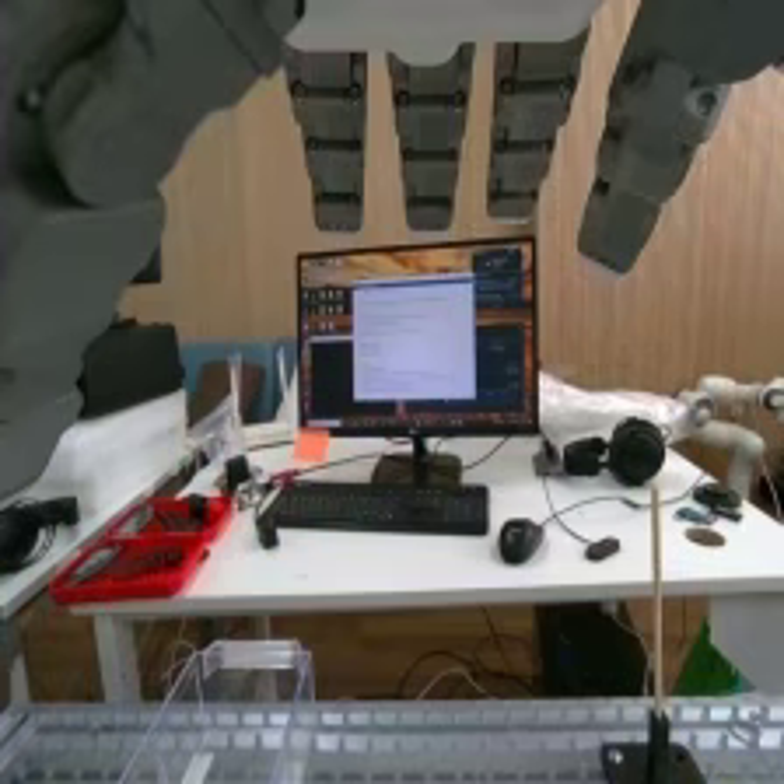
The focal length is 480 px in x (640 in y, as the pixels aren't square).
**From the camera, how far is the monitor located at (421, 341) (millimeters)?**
Approximately 1054 millimeters.

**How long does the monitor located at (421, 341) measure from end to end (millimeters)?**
My estimate is 519 millimeters.

